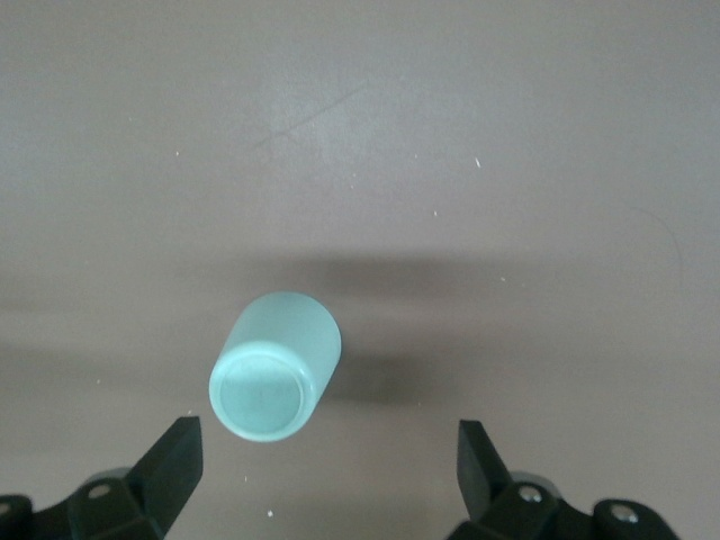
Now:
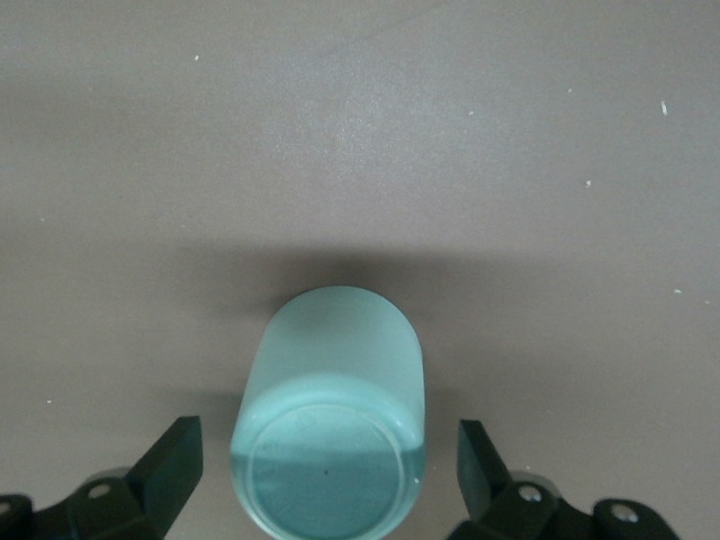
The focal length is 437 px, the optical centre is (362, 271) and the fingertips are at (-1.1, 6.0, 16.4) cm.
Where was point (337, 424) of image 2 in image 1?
[263, 367]
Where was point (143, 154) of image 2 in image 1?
[139, 211]
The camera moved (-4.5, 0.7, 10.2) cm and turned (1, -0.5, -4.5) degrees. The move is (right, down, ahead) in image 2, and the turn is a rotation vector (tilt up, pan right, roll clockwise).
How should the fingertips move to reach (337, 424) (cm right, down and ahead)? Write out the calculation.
In image 1: (263, 367)
Lens distortion: small
With the camera's turn undone = (263, 367) rotated by (-1, 0.5, 4.5) degrees = (259, 367)
Parallax in x = 259 - 337 = -78 px
Pixels from centre = 259 - 362 = -103 px
Depth = (focal length * move right - pixels from centre * move ahead) / parallax = (437 * (-4.5) - (-103) * 10.2) / (-78) = (-1966.5 - (-1050.6)) / (-78) = -915.9 / (-78) = 11.7 cm
Right of the camera = (x - centre x) * depth / focal length = (337 - 362) * 11.7 / 437 = -0.7 cm
Down from the camera = (y - centre y) * depth / focal length = (424 - 271) * 11.7 / 437 = 4.1 cm
From the fingertips = (right, down, depth) - fingertips = (-0.7, 4.1, 11.7) - (-1.1, 6.0, 16.4) = (0.4, -1.9, -4.7) cm
Would the fingertips close on that exact spot? no
